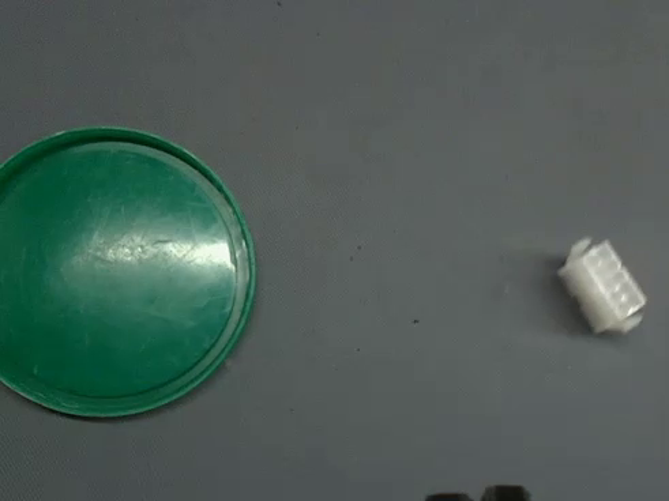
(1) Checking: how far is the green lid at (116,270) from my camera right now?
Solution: roughly 25.2 cm
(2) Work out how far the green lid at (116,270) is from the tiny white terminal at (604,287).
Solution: roughly 14.8 cm
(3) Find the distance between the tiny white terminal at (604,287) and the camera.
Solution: roughly 25.2 cm
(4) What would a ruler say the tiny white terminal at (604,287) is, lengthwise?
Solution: roughly 3.2 cm
